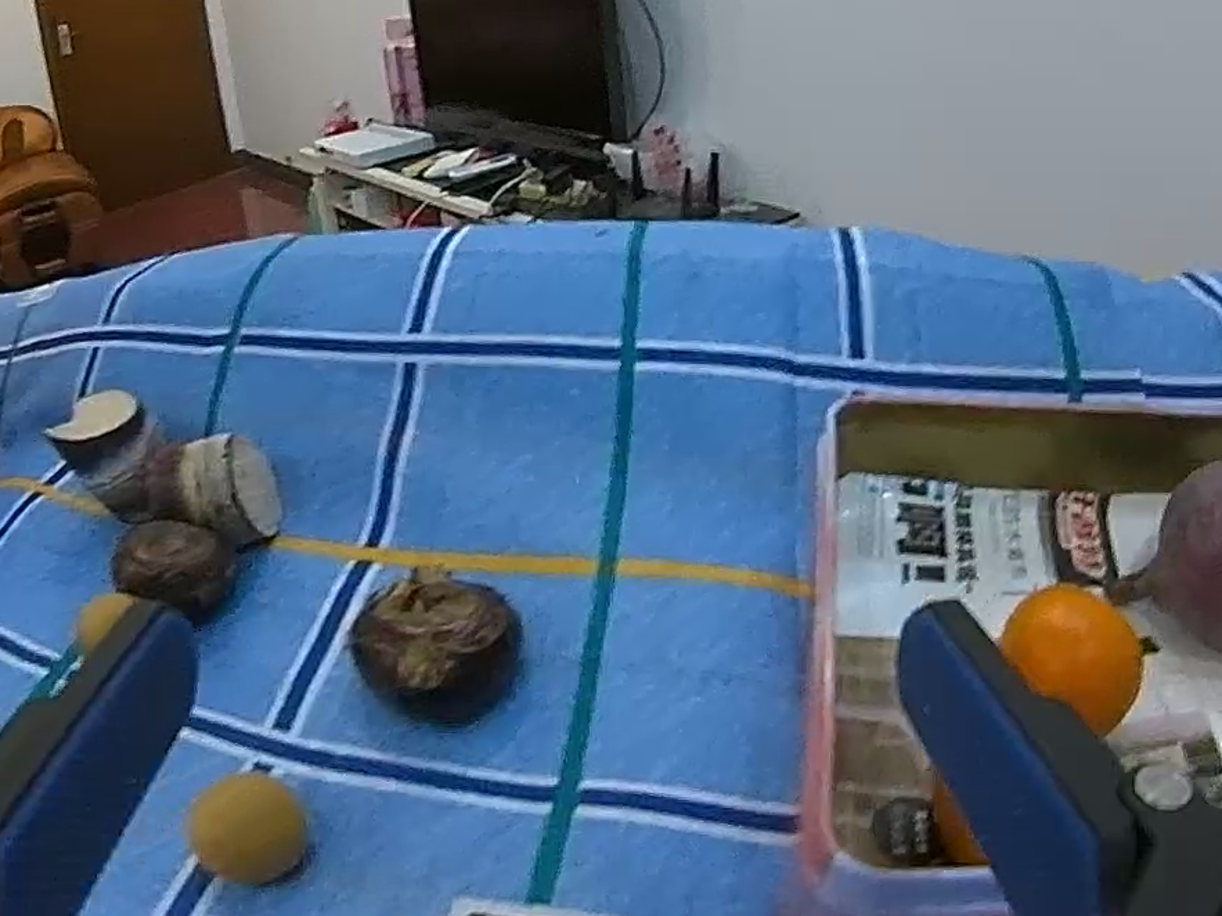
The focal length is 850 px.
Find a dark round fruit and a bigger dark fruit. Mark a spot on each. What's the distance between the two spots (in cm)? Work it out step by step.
Dark round fruit: pixel (175, 565), depth ~ 23.2 cm
Bigger dark fruit: pixel (438, 645), depth ~ 19.6 cm
Difference across the image ~ 8.5 cm
Depth difference = 23.2 - 19.6 = 3.6 cm
Straight-line distance = sqrt(difference across the image**2 + depth difference**2) = sqrt(8.5**2 + 3.6**2) = 9.2 cm
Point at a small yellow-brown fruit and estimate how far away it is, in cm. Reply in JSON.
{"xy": [249, 823], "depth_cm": 15.6}
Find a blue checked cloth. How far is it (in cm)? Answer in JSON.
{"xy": [637, 377], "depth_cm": 28.5}
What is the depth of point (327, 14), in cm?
287.2
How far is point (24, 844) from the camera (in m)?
0.060
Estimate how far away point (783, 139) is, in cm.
151.0
